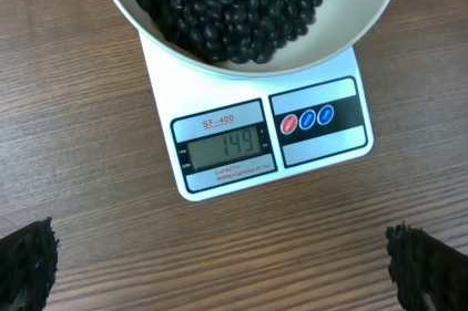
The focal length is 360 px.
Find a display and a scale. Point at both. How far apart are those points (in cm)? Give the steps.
Display: pixel (232, 145), depth ≈ 26.1 cm
Scale: pixel (258, 128), depth ≈ 26.3 cm
Difference in the image plane ≈ 2.3 cm
Depth difference = 26.3 − 26.1 = 0.2 cm
Distance = √(difference in the image plane² + depth difference²) = √(2.3² + 0.2²) = 2.3 cm
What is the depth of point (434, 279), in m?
0.08
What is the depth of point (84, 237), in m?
0.27
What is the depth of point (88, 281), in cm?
26.3
